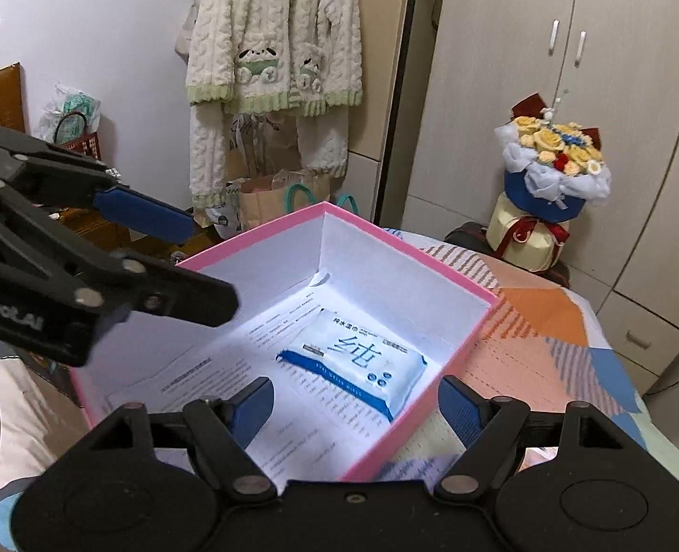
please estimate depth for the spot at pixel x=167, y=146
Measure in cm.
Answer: The camera is 136.5 centimetres from the spot at pixel x=167, y=146.
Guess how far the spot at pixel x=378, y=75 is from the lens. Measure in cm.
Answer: It's about 105.8 centimetres away.
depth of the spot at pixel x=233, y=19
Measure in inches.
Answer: 28.0 inches, roughly.
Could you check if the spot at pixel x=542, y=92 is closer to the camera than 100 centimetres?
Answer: yes
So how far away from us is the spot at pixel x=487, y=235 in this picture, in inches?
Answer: Estimated at 33.1 inches.
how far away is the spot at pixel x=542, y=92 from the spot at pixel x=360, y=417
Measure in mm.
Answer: Straight line: 887 millimetres.
